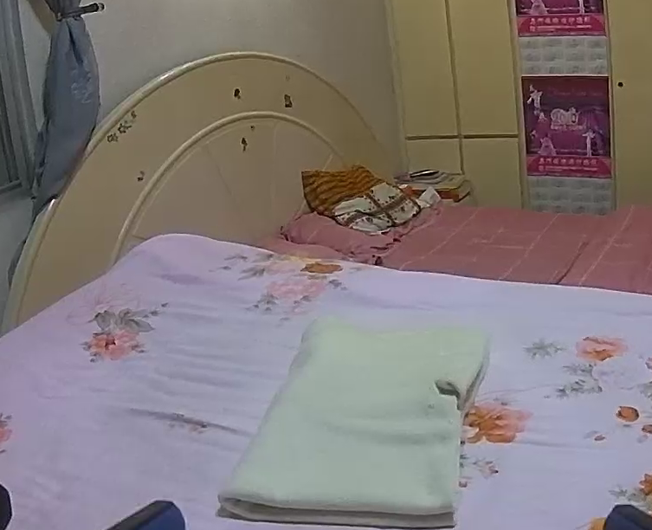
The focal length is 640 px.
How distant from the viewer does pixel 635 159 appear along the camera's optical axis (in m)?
2.556

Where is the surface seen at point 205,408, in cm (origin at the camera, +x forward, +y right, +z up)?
(65.2, -12.8, -14.6)

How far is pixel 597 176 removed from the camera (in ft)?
8.743

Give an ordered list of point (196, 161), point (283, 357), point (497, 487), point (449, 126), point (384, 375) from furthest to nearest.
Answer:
point (449, 126) → point (196, 161) → point (283, 357) → point (384, 375) → point (497, 487)

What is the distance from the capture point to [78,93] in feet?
4.607

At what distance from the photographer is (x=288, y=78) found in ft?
7.123

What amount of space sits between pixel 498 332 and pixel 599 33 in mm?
2257

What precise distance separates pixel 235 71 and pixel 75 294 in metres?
1.208

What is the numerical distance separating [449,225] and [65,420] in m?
1.820

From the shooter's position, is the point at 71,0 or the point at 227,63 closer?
the point at 71,0

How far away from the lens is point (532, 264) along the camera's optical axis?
1.787 meters

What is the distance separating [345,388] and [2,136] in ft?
4.069

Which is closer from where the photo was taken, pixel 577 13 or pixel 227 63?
pixel 227 63

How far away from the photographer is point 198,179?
1827mm

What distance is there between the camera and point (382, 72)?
9.312ft

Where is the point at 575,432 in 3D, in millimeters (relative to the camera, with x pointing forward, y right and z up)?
(512, 215, -142)

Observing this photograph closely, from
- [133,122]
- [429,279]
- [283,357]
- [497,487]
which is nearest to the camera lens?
[497,487]

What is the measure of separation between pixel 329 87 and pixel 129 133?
1.013 metres

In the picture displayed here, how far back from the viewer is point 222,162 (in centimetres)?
190.6

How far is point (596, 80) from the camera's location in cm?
252.5

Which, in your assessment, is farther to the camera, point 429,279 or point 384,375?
point 429,279

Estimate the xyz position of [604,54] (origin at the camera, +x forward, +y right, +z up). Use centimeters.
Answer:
(246.9, 115.3, 93.8)

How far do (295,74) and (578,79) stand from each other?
124.2 centimetres
